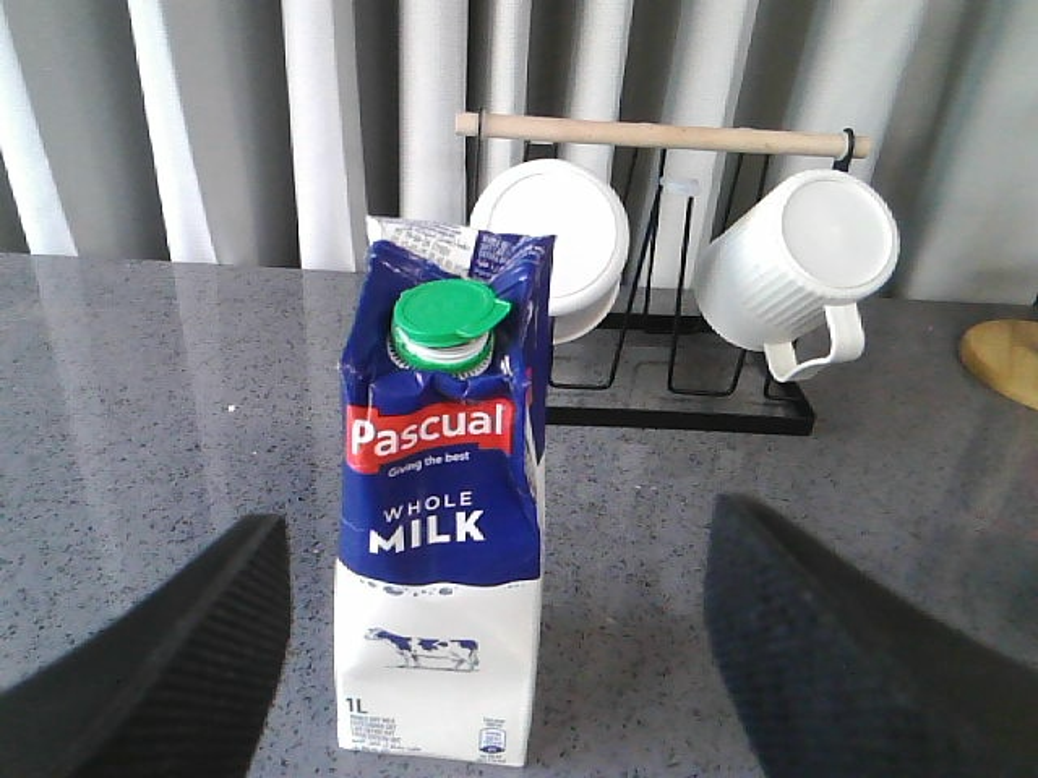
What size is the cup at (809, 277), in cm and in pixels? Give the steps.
Physical size ≈ 11.6 cm
Edge pixels: (733, 344), (887, 210)
Size in the image = √((887 - 733)² + (344 - 210)²) = 204 px
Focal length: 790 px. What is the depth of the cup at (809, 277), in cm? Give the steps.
Distance = focal length × physical size / size in the image = 790 × 11.6 / 204 = 44.9 cm
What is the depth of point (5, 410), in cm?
48.5
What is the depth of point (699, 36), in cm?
56.9
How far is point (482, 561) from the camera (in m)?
0.25
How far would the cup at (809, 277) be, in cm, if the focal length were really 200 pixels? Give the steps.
Distance = focal length × physical size / size in the image = 200 × 11.6 / 204 = 11.4 cm
